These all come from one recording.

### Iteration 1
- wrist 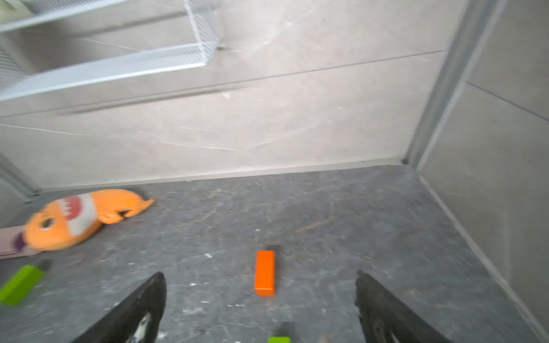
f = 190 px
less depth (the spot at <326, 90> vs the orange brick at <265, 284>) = the orange brick at <265, 284>
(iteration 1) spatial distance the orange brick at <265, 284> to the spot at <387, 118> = 41.1 cm

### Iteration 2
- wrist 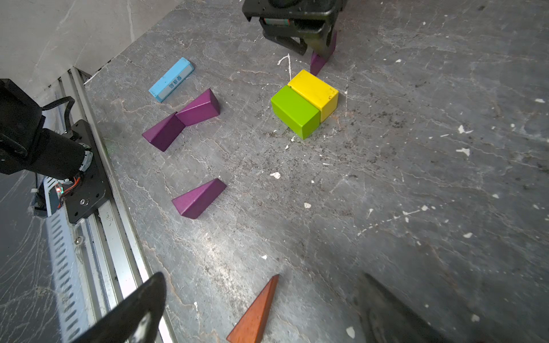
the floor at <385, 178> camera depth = 20.9 cm
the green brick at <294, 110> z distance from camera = 23.4 cm
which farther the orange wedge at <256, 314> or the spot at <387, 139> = the spot at <387, 139>

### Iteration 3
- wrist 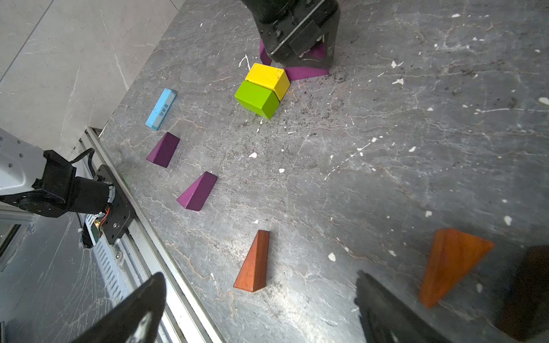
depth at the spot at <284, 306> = 20.9 cm
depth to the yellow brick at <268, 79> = 27.4 cm
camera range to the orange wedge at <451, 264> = 14.2 cm
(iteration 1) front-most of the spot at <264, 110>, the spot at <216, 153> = the spot at <264, 110>
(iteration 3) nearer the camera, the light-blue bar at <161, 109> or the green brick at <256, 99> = the green brick

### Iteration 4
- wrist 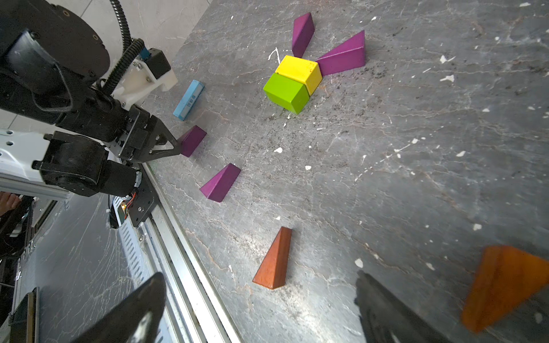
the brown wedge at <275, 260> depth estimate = 20.1 cm
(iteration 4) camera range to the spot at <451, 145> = 18.5 cm
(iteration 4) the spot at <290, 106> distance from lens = 27.0 cm
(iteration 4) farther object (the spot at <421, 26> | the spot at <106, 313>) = the spot at <106, 313>
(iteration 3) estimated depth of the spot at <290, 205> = 23.9 cm
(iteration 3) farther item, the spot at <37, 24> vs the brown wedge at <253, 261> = the spot at <37, 24>
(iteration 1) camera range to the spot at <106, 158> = 53.4 cm
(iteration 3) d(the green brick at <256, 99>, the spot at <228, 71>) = 13.6 cm
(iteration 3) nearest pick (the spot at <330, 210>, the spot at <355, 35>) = the spot at <330, 210>
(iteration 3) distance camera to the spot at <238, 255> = 25.0 cm
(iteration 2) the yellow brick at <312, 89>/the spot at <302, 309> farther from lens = the yellow brick at <312, 89>
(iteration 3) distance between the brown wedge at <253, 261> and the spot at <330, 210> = 10.0 cm
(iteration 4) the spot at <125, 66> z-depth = 22.1 cm
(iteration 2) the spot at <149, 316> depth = 8.1 cm
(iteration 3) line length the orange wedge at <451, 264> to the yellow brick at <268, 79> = 26.5 cm
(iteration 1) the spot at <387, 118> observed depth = 42.9 cm
